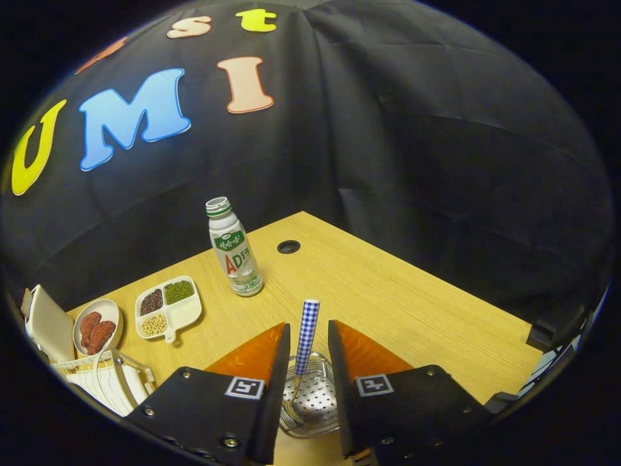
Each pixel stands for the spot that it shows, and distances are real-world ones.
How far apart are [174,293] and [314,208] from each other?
0.641m

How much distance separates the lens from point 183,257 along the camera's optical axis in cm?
58.3

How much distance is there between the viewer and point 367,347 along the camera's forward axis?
9.8 cm

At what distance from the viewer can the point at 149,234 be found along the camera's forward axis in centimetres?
48.9

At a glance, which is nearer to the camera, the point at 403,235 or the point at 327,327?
the point at 327,327

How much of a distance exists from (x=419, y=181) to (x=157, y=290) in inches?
31.84

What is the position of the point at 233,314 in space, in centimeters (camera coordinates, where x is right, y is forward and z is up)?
(-13.0, 31.6, -15.5)

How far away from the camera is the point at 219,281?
1.317 ft

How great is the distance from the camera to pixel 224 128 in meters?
0.553

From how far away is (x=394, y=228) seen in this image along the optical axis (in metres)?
0.753

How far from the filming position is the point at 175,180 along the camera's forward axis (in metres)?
0.509

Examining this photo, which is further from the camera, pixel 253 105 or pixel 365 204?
pixel 365 204

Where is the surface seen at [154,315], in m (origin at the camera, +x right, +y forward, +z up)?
(-0.292, 0.286, -0.172)

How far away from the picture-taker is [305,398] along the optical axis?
6.70 inches

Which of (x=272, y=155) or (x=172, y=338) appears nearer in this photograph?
(x=172, y=338)

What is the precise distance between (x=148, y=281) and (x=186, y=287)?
6.28 inches

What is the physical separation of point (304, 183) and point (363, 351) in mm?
768

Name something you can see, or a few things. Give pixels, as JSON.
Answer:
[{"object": "perforated metal basket", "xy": [314, 401]}]
